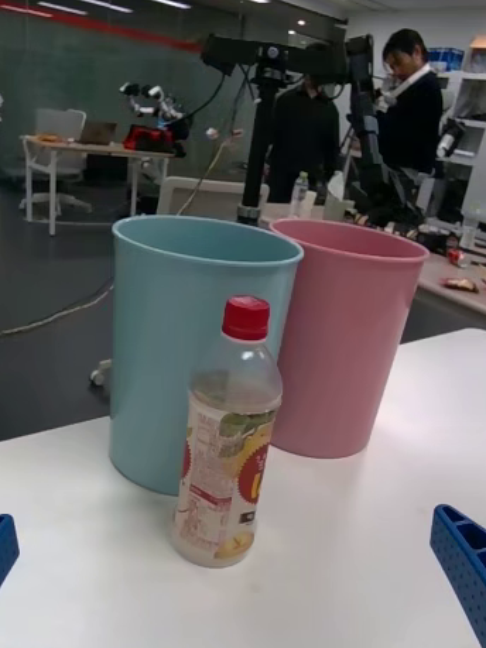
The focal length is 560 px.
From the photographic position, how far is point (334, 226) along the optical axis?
25.64 inches

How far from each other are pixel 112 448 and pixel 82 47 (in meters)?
7.14

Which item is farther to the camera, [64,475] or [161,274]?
[64,475]

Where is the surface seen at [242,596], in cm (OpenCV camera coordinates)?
(0.0, 20.0, 39.1)

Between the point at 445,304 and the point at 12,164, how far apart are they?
6031 mm

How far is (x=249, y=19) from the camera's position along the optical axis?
7.53m

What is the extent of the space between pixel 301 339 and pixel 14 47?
6927 millimetres

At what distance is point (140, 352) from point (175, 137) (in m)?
5.47

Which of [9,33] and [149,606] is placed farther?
[9,33]

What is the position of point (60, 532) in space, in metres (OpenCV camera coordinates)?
(-0.147, 0.168, 0.429)

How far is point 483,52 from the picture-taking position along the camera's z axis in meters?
6.93

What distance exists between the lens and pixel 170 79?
7.25 meters

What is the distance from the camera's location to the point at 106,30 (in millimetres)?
6704

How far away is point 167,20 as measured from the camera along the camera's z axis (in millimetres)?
7078

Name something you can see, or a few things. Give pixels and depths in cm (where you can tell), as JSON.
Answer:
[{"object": "light blue bin", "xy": [190, 340], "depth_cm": 43.3}, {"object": "pink bin", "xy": [344, 332], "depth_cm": 53.1}, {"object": "small clear PET bottle", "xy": [223, 439]}]

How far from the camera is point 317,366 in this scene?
1.793 ft

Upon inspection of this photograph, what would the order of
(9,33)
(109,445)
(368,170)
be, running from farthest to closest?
1. (9,33)
2. (368,170)
3. (109,445)

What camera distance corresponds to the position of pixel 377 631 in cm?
37.4
